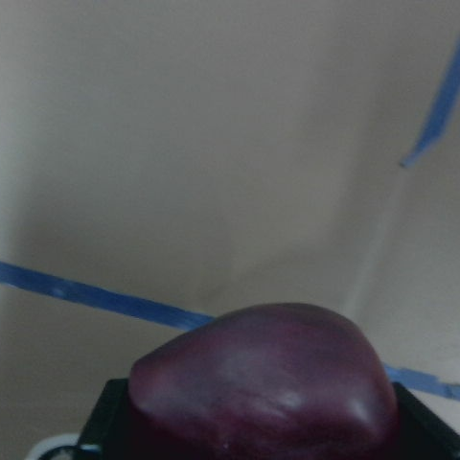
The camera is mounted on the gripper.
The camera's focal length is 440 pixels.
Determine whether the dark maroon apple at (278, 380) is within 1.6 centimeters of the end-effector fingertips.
No
